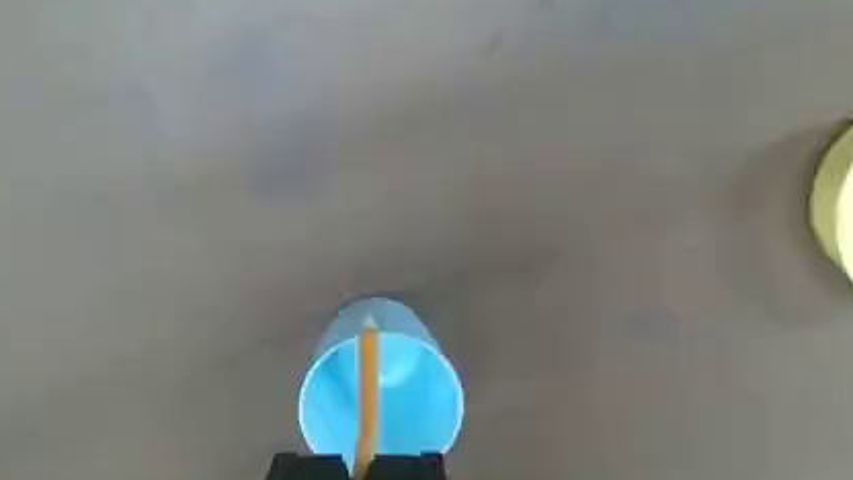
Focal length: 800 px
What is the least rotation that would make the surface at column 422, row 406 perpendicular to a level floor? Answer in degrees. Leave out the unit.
8
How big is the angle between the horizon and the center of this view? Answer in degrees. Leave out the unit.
75
